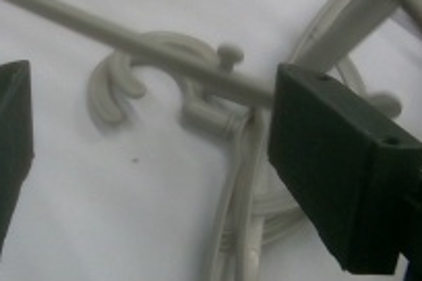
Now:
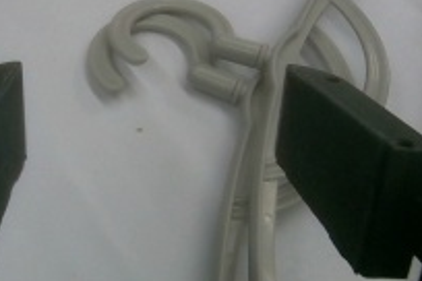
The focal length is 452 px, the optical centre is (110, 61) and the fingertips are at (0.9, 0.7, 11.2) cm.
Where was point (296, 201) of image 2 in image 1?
[281, 235]
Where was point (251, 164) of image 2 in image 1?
[240, 198]
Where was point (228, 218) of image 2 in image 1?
[217, 249]
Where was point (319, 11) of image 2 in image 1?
[307, 52]
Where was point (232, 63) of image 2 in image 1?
[225, 99]
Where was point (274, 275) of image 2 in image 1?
out of view
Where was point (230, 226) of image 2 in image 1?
[218, 257]
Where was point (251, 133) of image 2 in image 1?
[241, 167]
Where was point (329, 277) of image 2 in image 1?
out of view
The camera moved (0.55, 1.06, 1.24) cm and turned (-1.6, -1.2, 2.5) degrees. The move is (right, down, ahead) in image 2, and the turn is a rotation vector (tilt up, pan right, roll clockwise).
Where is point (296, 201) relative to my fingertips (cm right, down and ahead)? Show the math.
In image 1: (281, 235)
Lens distortion: small, but the parallax is too slight for a reliable depth
Depth by eye ~ 19.1 cm
Right of the camera = (x - centre x) * depth / focal length = (296 - 110) * 19.1 / 452 = 7.9 cm
Down from the camera = (y - centre y) * depth / focal length = (201 - 61) * 19.1 / 452 = 5.9 cm
Offset = (right, down, depth) - fingertips = (7.9, 5.9, 19.1) - (0.9, 0.7, 11.2) = (7.0, 5.2, 7.9) cm
Between the fingers? no
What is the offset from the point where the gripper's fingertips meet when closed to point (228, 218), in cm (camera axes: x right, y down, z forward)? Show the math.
In image 1: (217, 249)
Lens distortion: small, but the parallax is too slight for a reliable depth
Depth by eye ~ 18.5 cm
Right of the camera = (x - centre x) * depth / focal length = (228 - 110) * 18.5 / 452 = 4.8 cm
Down from the camera = (y - centre y) * depth / focal length = (218 - 61) * 18.5 / 452 = 6.4 cm
Offset = (right, down, depth) - fingertips = (4.8, 6.4, 18.5) - (0.9, 0.7, 11.2) = (3.9, 5.7, 7.3) cm
Between the fingers? no
